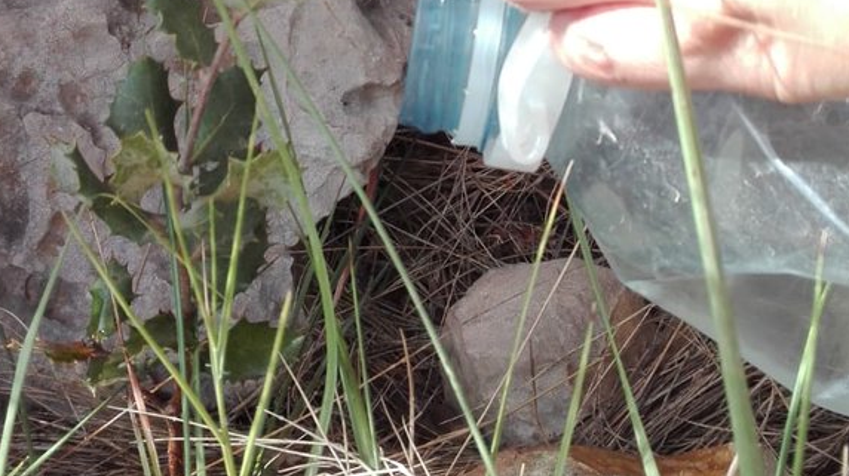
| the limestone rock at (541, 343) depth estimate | 52.9 cm. |
